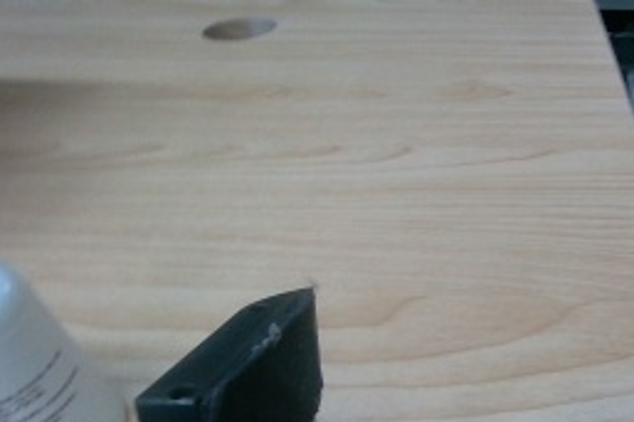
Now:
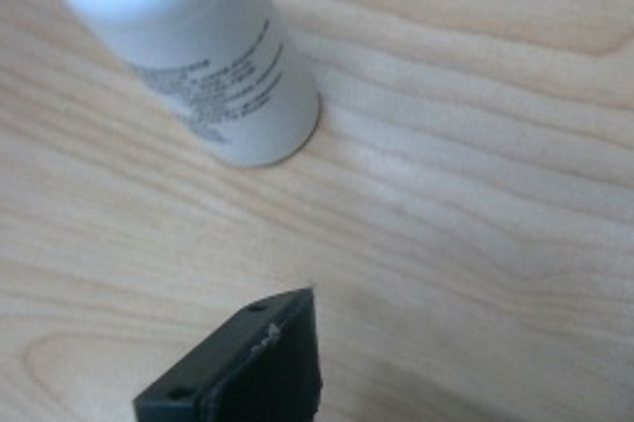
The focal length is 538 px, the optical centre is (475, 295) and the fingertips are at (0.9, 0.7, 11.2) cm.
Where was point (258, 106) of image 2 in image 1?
out of view
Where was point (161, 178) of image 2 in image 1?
out of view
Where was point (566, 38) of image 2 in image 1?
[347, 318]
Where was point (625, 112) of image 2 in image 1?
[404, 361]
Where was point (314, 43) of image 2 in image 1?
[124, 366]
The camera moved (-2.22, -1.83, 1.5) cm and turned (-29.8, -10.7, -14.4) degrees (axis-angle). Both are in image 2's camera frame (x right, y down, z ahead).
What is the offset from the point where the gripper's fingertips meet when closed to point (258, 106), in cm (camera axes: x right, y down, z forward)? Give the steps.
Match in image 1: out of view, so can't triangulate
Estimated depth ≈ 11.1 cm
Right of the camera = (x − centre x) × depth / focal length = (258 − 475) × 11.1 / 538 = -4.5 cm
Down from the camera = (y − centre y) × depth / focal length = (106 − 295) × 11.1 / 538 = -3.9 cm
From the fingertips = (right, down, depth) − fingertips = (-4.5, -3.9, 11.1) − (0.9, 0.7, 11.2) = (-5.4, -4.6, -0.1) cm
If I closed now, would that point be between the fingertips? no
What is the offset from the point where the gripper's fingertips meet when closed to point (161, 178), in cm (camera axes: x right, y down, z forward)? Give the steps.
Match in image 1: out of view, so can't triangulate
Estimated depth ≈ 13.0 cm
Right of the camera = (x − centre x) × depth / focal length = (161 − 475) × 13.0 / 538 = -7.6 cm
Down from the camera = (y − centre y) × depth / focal length = (178 − 295) × 13.0 / 538 = -2.8 cm
From the fingertips = (right, down, depth) − fingertips = (-7.6, -2.8, 13.0) − (0.9, 0.7, 11.2) = (-8.5, -3.5, 1.8) cm
If I closed now, would that point be between the fingertips? no
